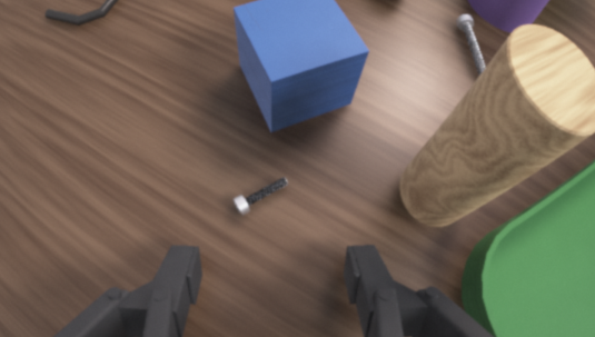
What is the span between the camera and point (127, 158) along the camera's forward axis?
0.159 metres

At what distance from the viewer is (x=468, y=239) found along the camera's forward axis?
156mm

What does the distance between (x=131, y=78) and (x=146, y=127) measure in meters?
0.030

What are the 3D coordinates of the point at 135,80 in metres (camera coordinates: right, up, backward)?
(-0.077, 0.043, -0.174)

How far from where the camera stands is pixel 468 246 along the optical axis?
0.155 metres

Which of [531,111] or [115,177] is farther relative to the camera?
[115,177]

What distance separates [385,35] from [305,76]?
0.079 metres

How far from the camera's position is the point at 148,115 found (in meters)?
0.167

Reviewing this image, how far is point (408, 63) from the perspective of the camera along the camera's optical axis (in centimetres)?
18.6

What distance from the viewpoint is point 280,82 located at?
134mm

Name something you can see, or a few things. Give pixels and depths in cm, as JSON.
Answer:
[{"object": "cylinder", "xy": [505, 126], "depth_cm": 8.7}, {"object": "block", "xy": [298, 55], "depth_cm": 13.6}, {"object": "bolt", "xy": [466, 26], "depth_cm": 19.2}]

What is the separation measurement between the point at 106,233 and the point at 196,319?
5.2cm

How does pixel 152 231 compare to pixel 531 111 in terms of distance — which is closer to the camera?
pixel 531 111

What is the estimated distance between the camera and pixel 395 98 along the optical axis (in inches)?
7.02

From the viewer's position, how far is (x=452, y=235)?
6.14 inches

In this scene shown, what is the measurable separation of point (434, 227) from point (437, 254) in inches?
0.45

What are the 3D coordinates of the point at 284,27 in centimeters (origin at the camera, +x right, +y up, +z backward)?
(-0.4, 5.3, -14.1)
